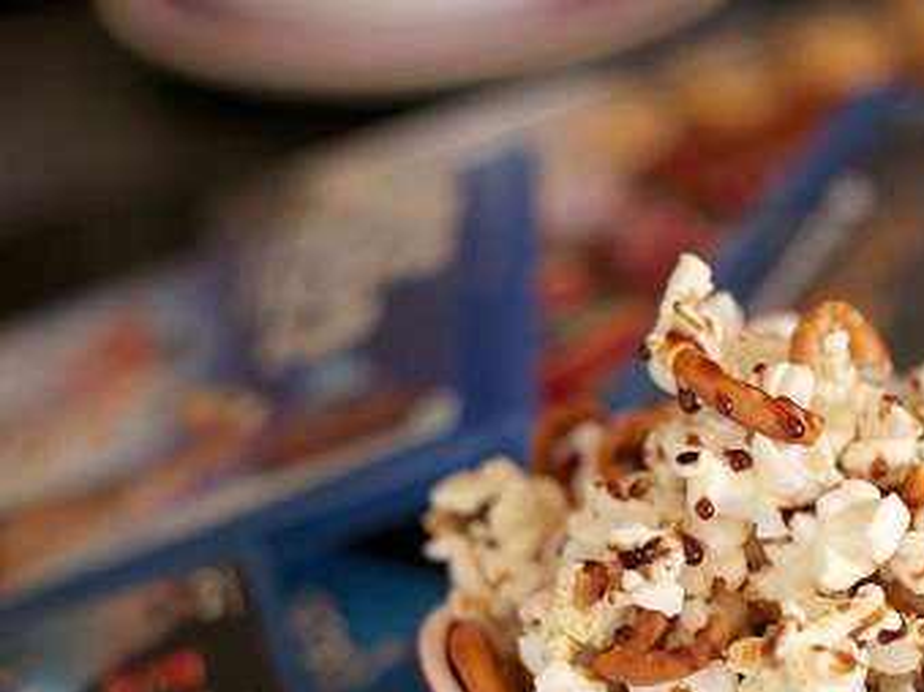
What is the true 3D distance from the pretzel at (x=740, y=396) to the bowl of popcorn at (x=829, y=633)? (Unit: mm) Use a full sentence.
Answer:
The segment joining the pretzel at (x=740, y=396) and the bowl of popcorn at (x=829, y=633) has a length of 36 millimeters.
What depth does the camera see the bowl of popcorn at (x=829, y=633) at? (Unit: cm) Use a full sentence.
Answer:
Along the camera's viewing axis, the bowl of popcorn at (x=829, y=633) is 40.6 centimeters out.
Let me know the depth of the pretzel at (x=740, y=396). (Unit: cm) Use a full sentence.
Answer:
From the lens, the pretzel at (x=740, y=396) is about 41.3 centimeters away.
